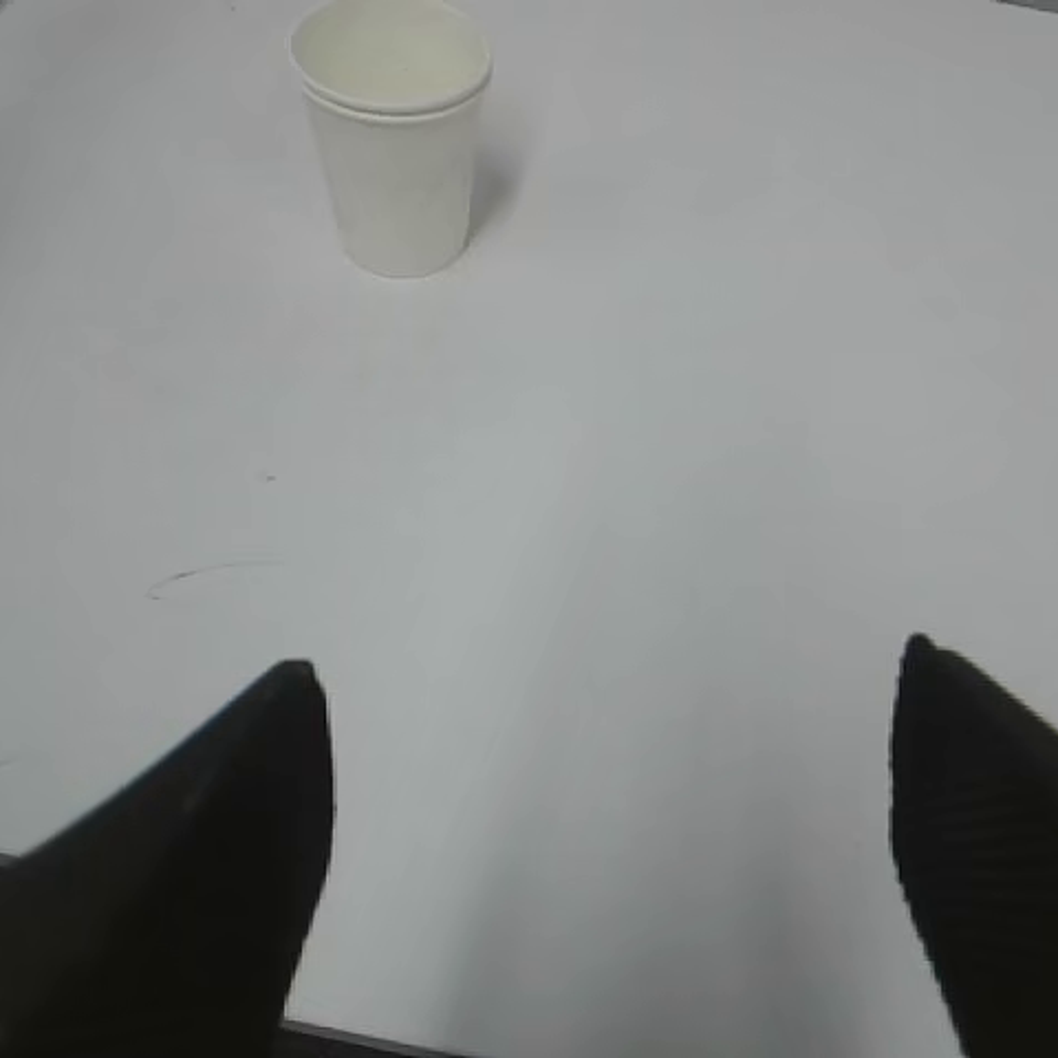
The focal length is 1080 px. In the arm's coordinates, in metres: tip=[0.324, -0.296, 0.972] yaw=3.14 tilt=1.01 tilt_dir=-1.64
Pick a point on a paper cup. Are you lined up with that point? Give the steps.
Paper cup: at (395, 71)
Going straight down, the gripper lands at: (520, 1005)
Gap right in the picture ≈ -0.063 m
Gap up in the picture ≈ 0.331 m
Picture right, in the arm's axes = (cos(yaw), sin(yaw)) = (cos(3.14), sin(3.14)) = (-1.000, 0.002)
Picture up, in the arm's axes = (-sin(yaw), cos(yaw)) = (-0.002, -1.000)
Move = gap right × picture right + gap up × picture up = -0.063 × (-1.000, 0.002) + 0.331 × (-0.002, -1.000) = (0.062, -0.331) m
New position = tip + move = (0.324, -0.296) + (0.062, -0.331) = (0.386, -0.627) m
Length of the move = √(0.062² + (-0.331)²) = 0.337 m
Lined up (within 0.02 m)? 0.337 ≥ 0.02, so no
